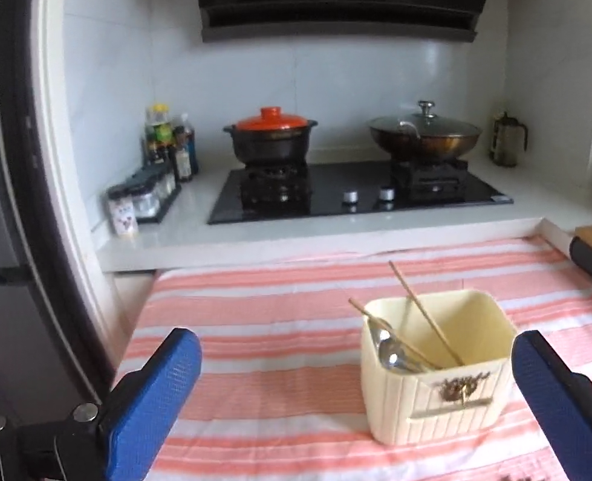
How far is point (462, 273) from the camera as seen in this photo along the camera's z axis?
26.59 inches

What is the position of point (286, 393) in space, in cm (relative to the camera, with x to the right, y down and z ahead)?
(-1.7, 19.7, 45.7)

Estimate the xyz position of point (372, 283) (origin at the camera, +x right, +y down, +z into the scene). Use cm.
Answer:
(13.9, 8.0, 67.4)

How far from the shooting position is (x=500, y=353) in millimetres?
363

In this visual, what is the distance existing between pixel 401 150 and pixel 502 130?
1.680 ft

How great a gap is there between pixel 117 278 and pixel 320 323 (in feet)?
1.610

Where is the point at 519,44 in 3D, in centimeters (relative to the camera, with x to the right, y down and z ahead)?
(76.3, -69.8, 100.9)

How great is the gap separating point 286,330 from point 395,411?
259mm

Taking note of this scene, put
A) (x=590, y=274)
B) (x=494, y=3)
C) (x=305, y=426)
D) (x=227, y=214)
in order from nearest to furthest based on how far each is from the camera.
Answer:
(x=305, y=426)
(x=590, y=274)
(x=227, y=214)
(x=494, y=3)

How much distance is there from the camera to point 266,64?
1.127 meters

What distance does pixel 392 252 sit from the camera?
76.6 centimetres

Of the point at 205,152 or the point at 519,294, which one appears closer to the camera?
the point at 519,294

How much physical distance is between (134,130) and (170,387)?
1054mm

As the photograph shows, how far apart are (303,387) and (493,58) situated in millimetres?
1288

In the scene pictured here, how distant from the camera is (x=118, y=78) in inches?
33.29

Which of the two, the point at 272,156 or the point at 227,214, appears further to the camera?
the point at 272,156

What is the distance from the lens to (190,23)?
104.7 cm

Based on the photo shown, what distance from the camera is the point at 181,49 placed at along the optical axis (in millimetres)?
1083

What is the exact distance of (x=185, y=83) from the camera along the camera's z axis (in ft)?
3.712

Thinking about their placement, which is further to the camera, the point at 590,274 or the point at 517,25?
the point at 517,25

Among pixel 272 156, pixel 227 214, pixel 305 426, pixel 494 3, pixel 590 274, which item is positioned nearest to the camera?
pixel 305 426

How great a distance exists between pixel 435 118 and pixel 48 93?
945mm

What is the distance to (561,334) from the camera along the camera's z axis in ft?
1.544
